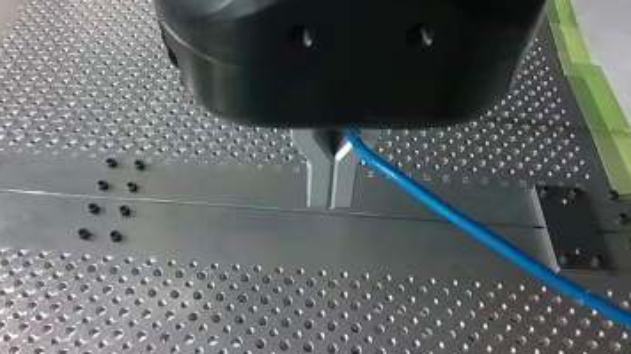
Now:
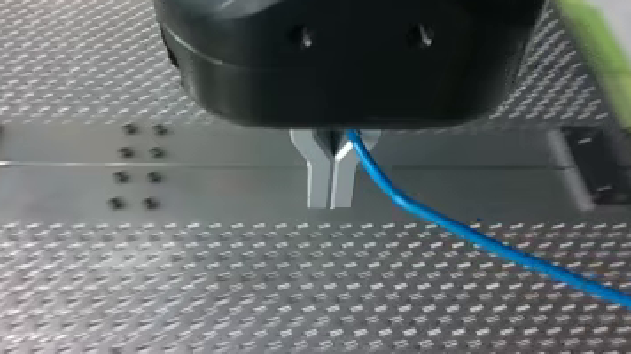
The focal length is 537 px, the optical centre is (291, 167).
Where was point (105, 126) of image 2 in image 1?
[90, 159]
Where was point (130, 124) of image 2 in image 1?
[112, 159]
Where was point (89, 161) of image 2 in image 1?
[69, 191]
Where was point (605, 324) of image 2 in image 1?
out of view
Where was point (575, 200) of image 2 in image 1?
[548, 262]
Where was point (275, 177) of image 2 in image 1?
[244, 218]
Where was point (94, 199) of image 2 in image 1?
[68, 227]
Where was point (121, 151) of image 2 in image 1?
[101, 183]
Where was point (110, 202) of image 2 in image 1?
[81, 232]
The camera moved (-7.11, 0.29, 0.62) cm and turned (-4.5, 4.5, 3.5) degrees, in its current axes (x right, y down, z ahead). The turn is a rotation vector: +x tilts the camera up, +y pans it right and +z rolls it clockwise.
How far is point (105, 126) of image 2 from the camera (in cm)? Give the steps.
Same point in image 1: (90, 159)
Lens distortion: small
With the camera's turn undone = (90, 159) rotated by (4.5, -4.5, -3.5) degrees = (38, 130)
Shift in x = 38 - 105 = -67 px
Pixels from centre = 38 - 291 = -253 px
Depth = (focal length · move right - pixels from centre · move ahead) / shift = (537 · (-7.11) - (-253) · 0.62) / (-67) = (-3818.07 - (-156.86)) / (-67) = -3661.21 / (-67) = 54.6 cm
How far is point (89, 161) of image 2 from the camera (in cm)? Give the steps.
Same point in image 1: (69, 191)
Lens distortion: small
With the camera's turn undone = (69, 191) rotated by (4.5, -4.5, -3.5) degrees = (19, 164)
Shift in x = 19 - 89 = -70 px
Pixels from centre = 19 - 291 = -272 px
Depth = (focal length · move right - pixels from centre · move ahead) / shift = (537 · (-7.11) - (-272) · 0.62) / (-70) = (-3818.07 - (-168.64)) / (-70) = -3649.43 / (-70) = 52.1 cm
